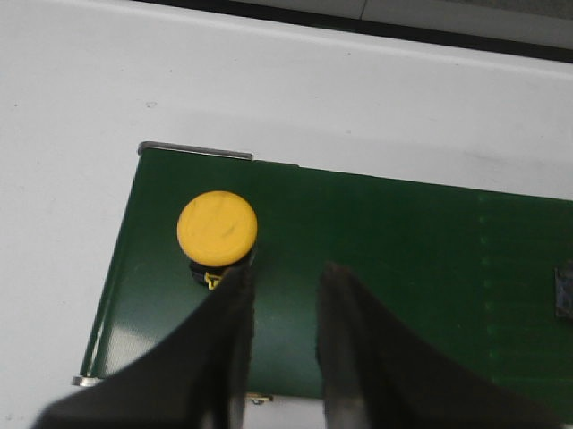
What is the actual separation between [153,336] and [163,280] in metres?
0.03

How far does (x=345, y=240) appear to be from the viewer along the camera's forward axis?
0.29m

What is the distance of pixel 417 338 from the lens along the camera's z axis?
0.271 ft

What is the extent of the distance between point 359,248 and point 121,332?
0.502 feet

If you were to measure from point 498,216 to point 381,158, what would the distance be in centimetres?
11.7

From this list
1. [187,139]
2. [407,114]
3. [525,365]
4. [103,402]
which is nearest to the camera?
[103,402]

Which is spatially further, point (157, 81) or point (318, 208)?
point (157, 81)

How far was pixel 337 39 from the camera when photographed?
43.8cm

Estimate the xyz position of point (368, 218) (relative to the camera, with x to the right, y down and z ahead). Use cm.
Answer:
(5.4, 1.6, 29.4)

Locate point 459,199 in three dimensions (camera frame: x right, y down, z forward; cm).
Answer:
(11.9, 0.3, 30.4)

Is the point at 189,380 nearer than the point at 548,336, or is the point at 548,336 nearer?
the point at 189,380

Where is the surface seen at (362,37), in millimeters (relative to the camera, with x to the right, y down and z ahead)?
(75, -157, 442)

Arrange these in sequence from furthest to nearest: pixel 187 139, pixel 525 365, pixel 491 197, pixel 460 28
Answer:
1. pixel 460 28
2. pixel 187 139
3. pixel 491 197
4. pixel 525 365

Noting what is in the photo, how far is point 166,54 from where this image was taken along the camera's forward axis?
1.364ft

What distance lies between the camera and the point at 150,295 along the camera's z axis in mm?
265

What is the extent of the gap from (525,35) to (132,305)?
430 mm

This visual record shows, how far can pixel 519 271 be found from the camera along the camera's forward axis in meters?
0.29

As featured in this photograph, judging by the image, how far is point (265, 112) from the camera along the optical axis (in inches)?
15.73

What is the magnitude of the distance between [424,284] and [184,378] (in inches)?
9.39

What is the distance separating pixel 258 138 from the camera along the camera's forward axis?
388 mm

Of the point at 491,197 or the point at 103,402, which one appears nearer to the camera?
the point at 103,402

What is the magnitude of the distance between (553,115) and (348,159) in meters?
0.21

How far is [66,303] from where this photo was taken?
325 mm
